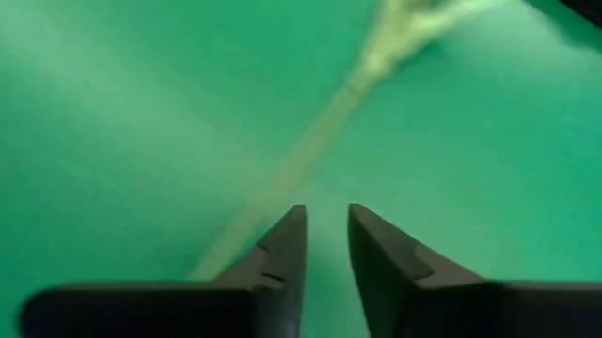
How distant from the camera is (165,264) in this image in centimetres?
15.7

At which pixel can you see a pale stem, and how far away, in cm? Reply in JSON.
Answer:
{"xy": [310, 161], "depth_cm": 18.1}

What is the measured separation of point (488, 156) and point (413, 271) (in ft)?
0.550

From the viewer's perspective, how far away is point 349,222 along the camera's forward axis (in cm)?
15.6

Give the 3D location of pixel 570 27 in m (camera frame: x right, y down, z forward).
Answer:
(0.207, -0.106, 0.232)

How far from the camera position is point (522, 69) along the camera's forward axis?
0.217m

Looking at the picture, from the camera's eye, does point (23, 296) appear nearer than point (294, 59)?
Yes

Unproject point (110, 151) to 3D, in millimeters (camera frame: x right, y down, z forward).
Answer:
(-105, -8, 168)

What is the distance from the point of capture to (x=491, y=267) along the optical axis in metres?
0.178

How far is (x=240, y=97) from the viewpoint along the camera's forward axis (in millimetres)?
185

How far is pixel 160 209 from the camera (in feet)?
0.536

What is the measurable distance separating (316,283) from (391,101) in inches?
4.75

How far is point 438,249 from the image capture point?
177mm

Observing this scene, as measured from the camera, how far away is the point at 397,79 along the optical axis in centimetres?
20.1

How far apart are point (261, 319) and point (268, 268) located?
0.95 inches

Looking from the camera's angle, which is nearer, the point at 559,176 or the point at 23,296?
the point at 23,296

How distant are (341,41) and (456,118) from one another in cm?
9.1
